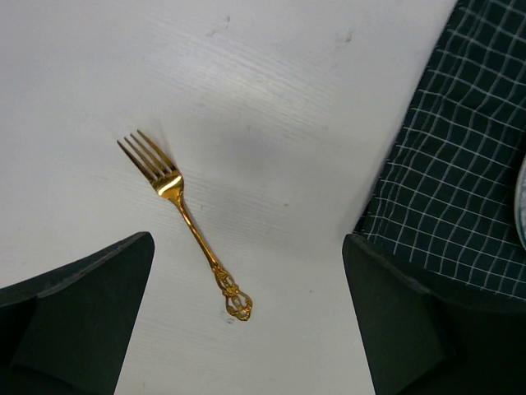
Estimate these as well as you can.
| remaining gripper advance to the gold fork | 0.09 m |
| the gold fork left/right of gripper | left |
